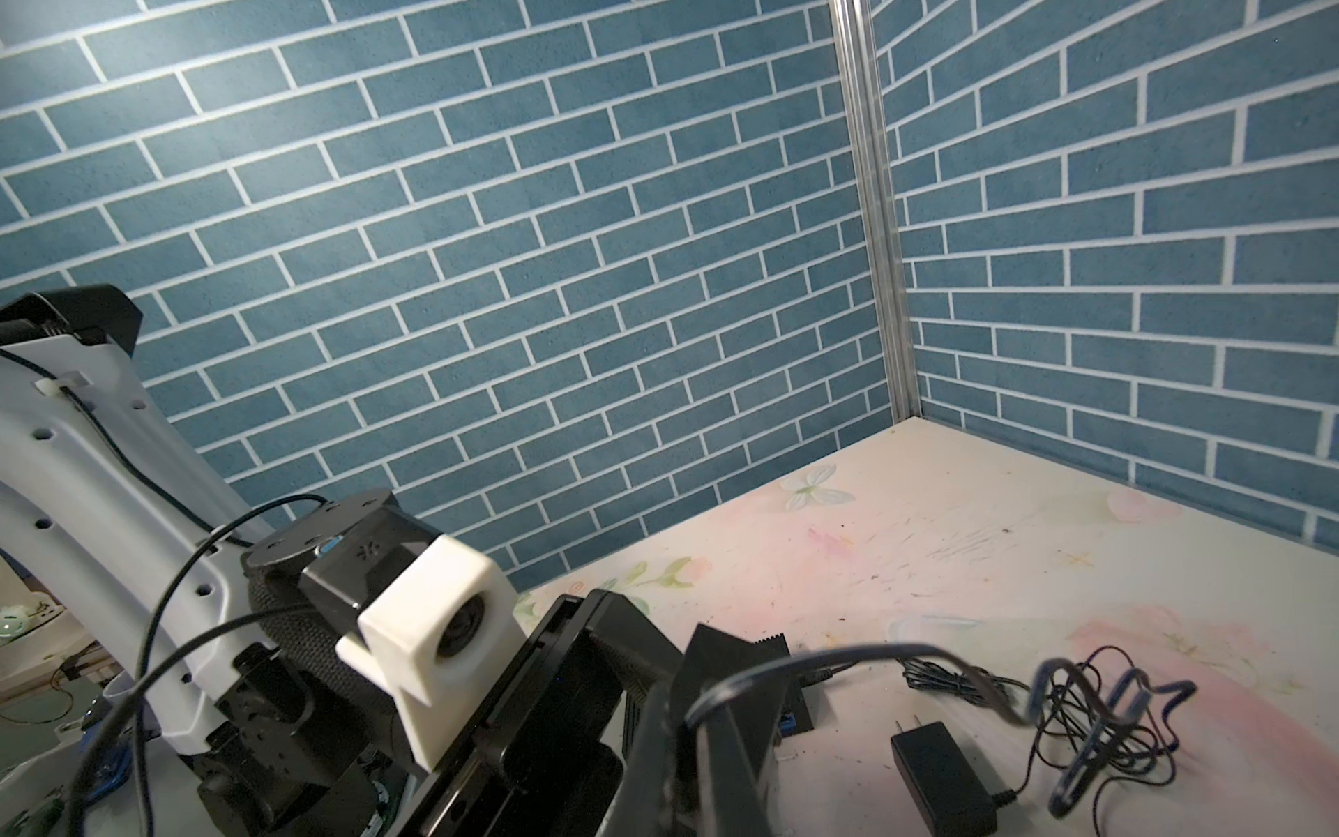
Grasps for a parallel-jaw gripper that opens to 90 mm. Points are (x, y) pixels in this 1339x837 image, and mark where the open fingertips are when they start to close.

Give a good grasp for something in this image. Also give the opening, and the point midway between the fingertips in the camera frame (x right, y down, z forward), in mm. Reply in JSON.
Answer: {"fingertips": [[1061, 710], [1068, 644]], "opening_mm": 56, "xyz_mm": [262, 151, 321]}

